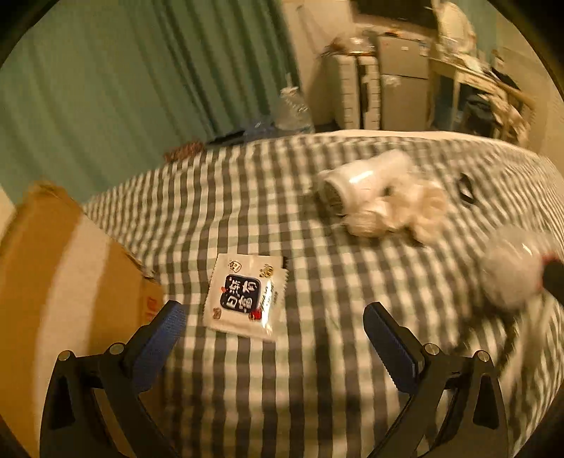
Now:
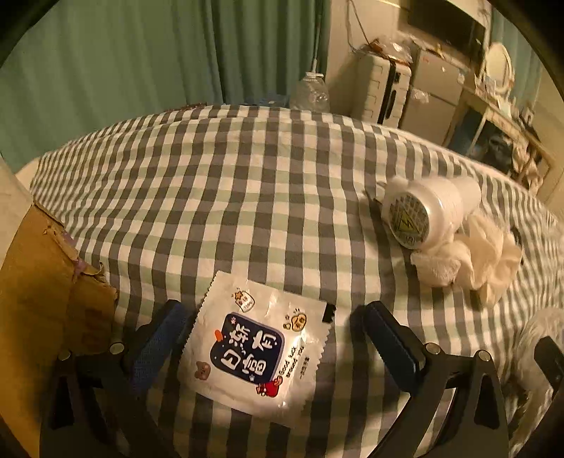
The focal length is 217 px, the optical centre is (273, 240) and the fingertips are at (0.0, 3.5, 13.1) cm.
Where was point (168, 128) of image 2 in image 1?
[174, 177]
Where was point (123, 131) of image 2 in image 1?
[140, 184]
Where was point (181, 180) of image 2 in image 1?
[191, 209]
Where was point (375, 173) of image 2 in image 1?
[316, 172]
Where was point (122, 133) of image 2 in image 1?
[140, 186]
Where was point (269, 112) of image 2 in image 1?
[239, 151]
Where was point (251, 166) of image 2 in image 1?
[233, 191]
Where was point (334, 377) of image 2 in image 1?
[297, 304]
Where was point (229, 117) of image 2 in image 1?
[213, 160]
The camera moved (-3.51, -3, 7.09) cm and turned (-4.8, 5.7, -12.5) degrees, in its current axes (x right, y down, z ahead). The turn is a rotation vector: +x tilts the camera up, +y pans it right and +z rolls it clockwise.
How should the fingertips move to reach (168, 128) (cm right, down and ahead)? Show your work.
Match in image 1: (174, 177)
Lens distortion: too large to triangulate
Depth by eye: about 15.2 cm
Right of the camera: about -9.0 cm
Down from the camera: about -9.7 cm
Offset = (right, down, depth) - fingertips = (-9.0, -9.7, 15.2) - (0.0, 3.5, 13.1) = (-9.0, -13.2, 2.1) cm
Between the fingers? no
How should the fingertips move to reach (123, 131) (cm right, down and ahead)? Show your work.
Match in image 1: (140, 184)
Lens distortion: too large to triangulate
Depth by eye: about 18.1 cm
Right of the camera: about -17.2 cm
Down from the camera: about -12.6 cm
Offset = (right, down, depth) - fingertips = (-17.2, -12.6, 18.1) - (0.0, 3.5, 13.1) = (-17.2, -16.1, 5.0) cm
Between the fingers? no
